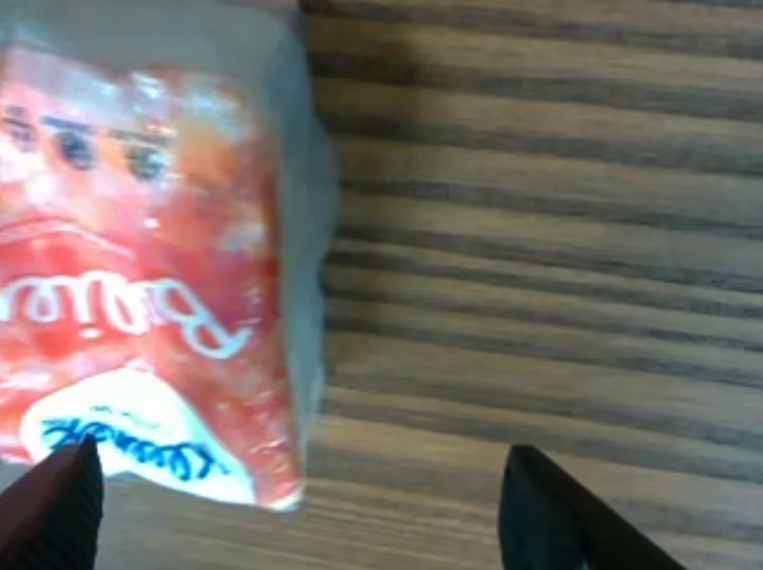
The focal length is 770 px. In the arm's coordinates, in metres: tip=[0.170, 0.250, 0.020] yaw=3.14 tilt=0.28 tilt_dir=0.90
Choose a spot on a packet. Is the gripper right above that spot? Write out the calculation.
Packet: at (72, 141)
Going straight down, the gripper lands at: (311, 415)
Gap right in the image ≈ -0.024 m
Gap up in the image ≈ 0.043 m
Image right, in the arm's axes = (cos(yaw), sin(yaw)) = (cos(3.14), sin(3.14)) = (-1.000, 0.002)
Image up, in the arm's axes = (-sin(yaw), cos(yaw)) = (-0.002, -1.000)
Move = gap right × image right + gap up × image up = -0.024 × (-1.000, 0.002) + 0.043 × (-0.002, -1.000) = (0.024, -0.043) m
New position = tip + move = (0.170, 0.250) + (0.024, -0.043) = (0.194, 0.207) m
Length of the move = √(0.024² + (-0.043)²) = 0.049 m
Lined up (within 0.02 m)? 0.049 ≥ 0.02, so no
